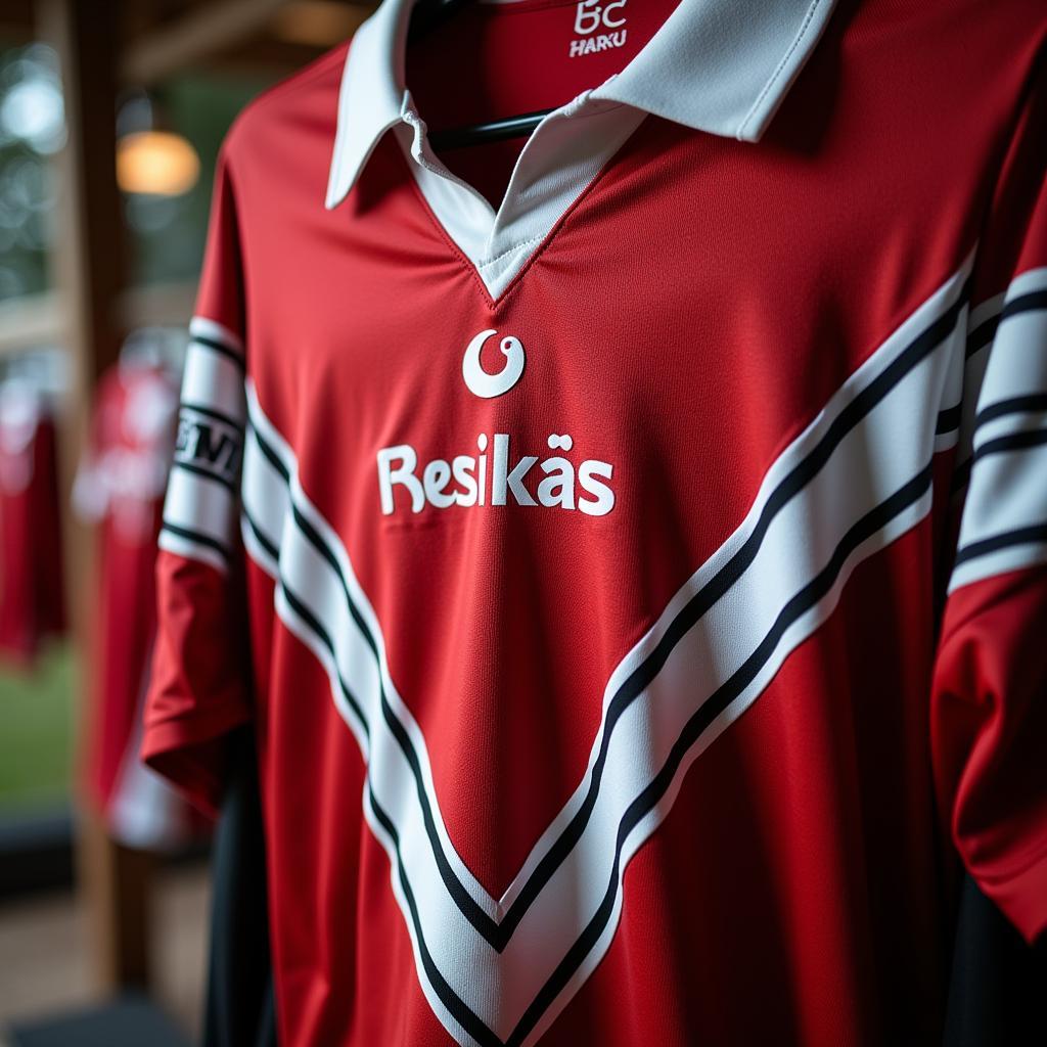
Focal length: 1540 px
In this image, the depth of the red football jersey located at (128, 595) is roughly 209.3 centimeters.
